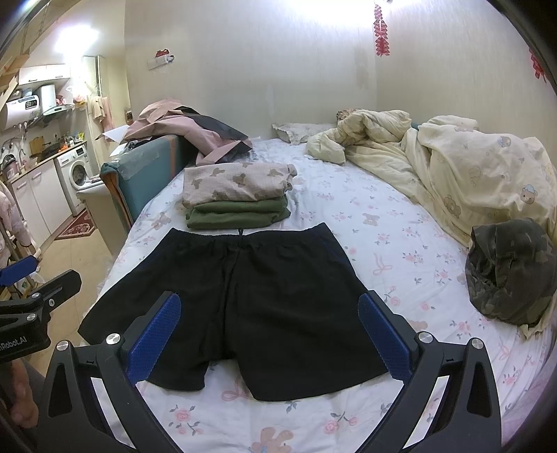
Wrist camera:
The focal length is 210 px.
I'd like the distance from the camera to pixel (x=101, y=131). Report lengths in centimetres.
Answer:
207.8 centimetres
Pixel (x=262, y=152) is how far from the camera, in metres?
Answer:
1.204 metres
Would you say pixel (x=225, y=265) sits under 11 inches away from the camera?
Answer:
nope
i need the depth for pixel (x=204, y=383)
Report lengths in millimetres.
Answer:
229 millimetres
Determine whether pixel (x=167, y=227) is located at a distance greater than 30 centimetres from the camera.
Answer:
yep
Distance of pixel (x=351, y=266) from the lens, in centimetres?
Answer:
40.0 centimetres
